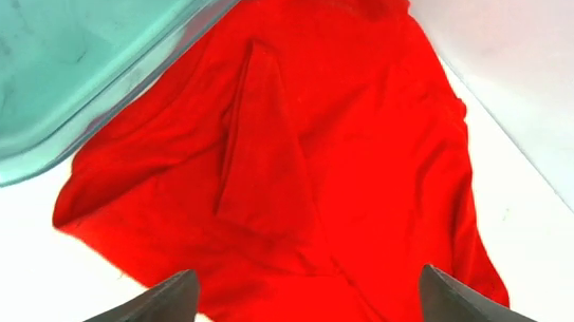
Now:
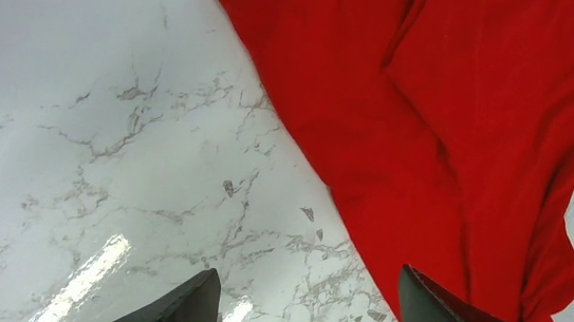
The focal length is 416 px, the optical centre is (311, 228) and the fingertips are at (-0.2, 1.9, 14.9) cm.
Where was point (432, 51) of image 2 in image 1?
[256, 184]
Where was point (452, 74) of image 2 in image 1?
[285, 191]
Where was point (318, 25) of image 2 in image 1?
[144, 214]
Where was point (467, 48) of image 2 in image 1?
[291, 167]
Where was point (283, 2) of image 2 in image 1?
[111, 212]
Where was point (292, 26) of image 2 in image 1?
[123, 224]
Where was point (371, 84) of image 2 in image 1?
[209, 230]
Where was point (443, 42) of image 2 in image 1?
[265, 174]
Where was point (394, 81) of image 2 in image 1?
[228, 220]
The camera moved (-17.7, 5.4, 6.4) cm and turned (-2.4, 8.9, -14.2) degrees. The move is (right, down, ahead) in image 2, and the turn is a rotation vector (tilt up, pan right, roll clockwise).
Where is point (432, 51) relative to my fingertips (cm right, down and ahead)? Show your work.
In image 1: (256, 184)
Lens distortion: small
Without the rotation = (256, 184) rotated by (2.4, -8.9, 14.2) degrees = (204, 144)
Parallax in x = 204 − 432 = -228 px
Pixels from centre = 204 − 311 = -107 px
Depth = (focal length × move right − pixels from centre × move ahead) ÷ parallax = (416 × (-17.7) − (-107) × 6.4) ÷ (-228) = (-7363.2 − (-684.8)) ÷ (-228) = -6678.4 ÷ (-228) = 29.3 cm
Right of the camera ≈ 8.6 cm
Down from the camera ≈ -12.7 cm
Offset = (right, down, depth) − fingertips = (8.6, -12.7, 29.3) − (-0.2, 1.9, 14.9) = (8.8, -14.6, 14.4) cm
If I closed now, would that point be between the fingertips? no
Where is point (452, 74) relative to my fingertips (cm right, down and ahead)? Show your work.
In image 1: (285, 191)
Lens distortion: small
Without the rotation = (285, 191) rotated by (2.4, -8.9, 14.2) degrees = (232, 159)
Parallax in x = 232 − 452 = -220 px
Pixels from centre = 232 − 311 = -79 px
Depth = (focal length × move right − pixels from centre × move ahead) ÷ parallax = (416 × (-17.7) − (-79) × 6.4) ÷ (-220) = (-7363.2 − (-505.6)) ÷ (-220) = -6857.6 ÷ (-220) = 31.2 cm
Right of the camera ≈ 10.7 cm
Down from the camera ≈ -11.7 cm
Offset = (right, down, depth) − fingertips = (10.7, -11.7, 31.2) − (-0.2, 1.9, 14.9) = (10.9, -13.6, 16.3) cm
If I closed now, would that point be between the fingertips? no
